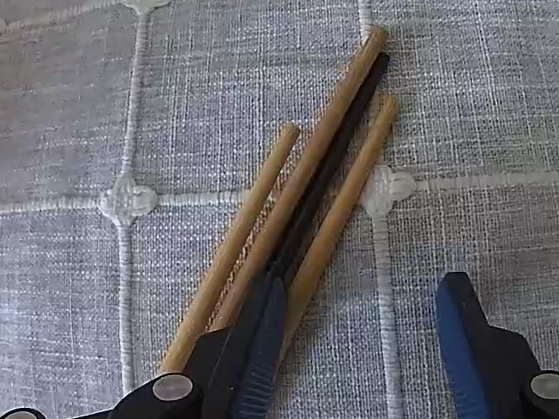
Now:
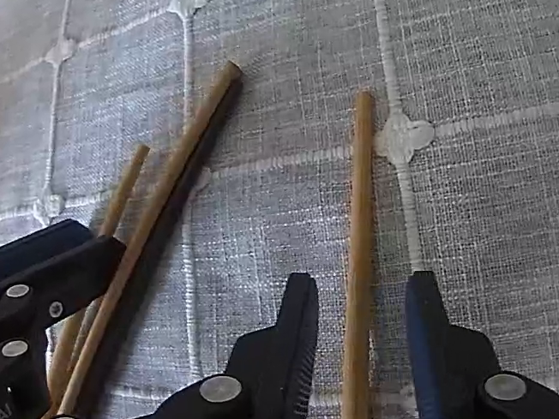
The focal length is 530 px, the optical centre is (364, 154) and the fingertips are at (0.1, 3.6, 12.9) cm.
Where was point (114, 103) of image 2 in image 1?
[247, 75]
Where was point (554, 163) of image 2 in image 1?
out of view
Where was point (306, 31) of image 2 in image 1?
[524, 39]
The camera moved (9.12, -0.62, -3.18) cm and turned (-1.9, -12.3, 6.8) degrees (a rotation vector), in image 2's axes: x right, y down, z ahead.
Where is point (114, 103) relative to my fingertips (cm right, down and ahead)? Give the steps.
Match in image 1: (247, 75)
Lens distortion: too large to triangulate
Depth ≈ 18.5 cm
Right of the camera ≈ -9.5 cm
Down from the camera ≈ -1.9 cm
Offset = (right, down, depth) − fingertips = (-9.5, -1.9, 18.5) − (0.1, 3.6, 12.9) = (-9.6, -5.5, 5.6) cm
Between the fingers? no
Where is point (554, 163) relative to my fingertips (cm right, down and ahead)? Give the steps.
Match in image 1: out of view, so can't triangulate
Depth ≈ 13.0 cm
Right of the camera ≈ 4.9 cm
Down from the camera ≈ 0.2 cm
Offset = (right, down, depth) − fingertips = (4.9, 0.2, 13.0) − (0.1, 3.6, 12.9) = (4.8, -3.4, 0.1) cm
Between the fingers? no
